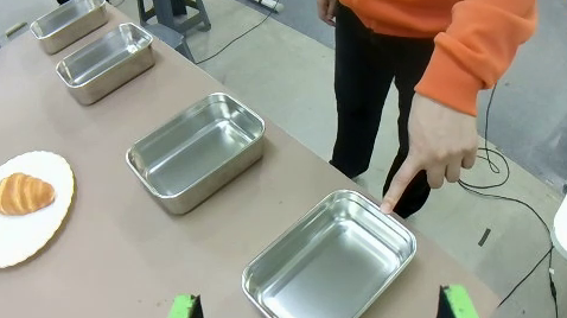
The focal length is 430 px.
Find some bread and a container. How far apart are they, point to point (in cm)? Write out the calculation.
Bread: pixel (19, 194), depth ≈ 55.6 cm
Container: pixel (330, 265), depth ≈ 52.0 cm
Gap in the image plane ≈ 47.3 cm
Depth gap = 55.6 - 52.0 = 3.6 cm
Total distance = sqrt(gap in the image plane^2 + depth gap^2) = sqrt(47.3^2 + 3.6^2) = 47.4 cm
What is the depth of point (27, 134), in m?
0.688
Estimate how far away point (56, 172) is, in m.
0.614
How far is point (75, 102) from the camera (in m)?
0.733
